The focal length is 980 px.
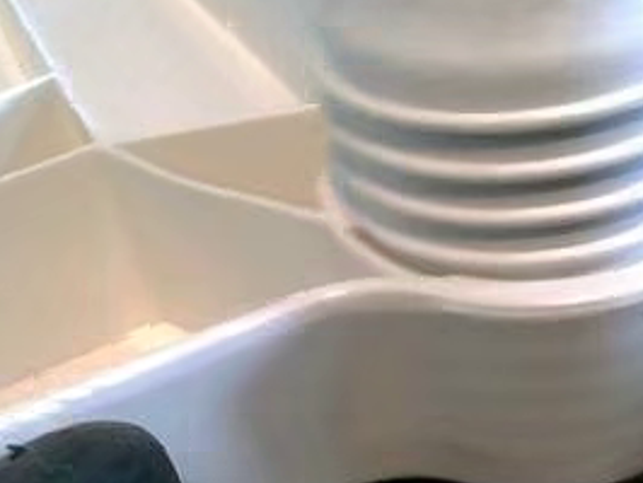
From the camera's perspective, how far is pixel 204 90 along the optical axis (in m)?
0.195

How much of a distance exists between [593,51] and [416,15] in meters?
0.015

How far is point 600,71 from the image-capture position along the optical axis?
82 mm

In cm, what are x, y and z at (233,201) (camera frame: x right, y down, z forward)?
(-1.1, -0.5, 12.4)

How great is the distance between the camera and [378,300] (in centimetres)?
10.5

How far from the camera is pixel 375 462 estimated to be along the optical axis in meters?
0.115

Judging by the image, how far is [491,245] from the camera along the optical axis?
0.090 metres

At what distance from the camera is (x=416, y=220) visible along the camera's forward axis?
0.093 meters

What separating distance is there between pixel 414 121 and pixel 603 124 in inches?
0.64

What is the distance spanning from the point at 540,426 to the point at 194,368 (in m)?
0.037

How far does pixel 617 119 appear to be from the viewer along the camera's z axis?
0.276ft

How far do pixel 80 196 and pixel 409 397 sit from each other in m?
0.059

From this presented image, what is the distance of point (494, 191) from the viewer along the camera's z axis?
8.7 centimetres

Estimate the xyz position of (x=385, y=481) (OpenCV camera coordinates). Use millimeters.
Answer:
(8, 29, 115)

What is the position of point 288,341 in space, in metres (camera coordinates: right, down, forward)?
(-0.003, 0.011, 0.105)

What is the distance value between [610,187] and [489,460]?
3.7cm

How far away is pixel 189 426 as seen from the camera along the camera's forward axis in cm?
10.1
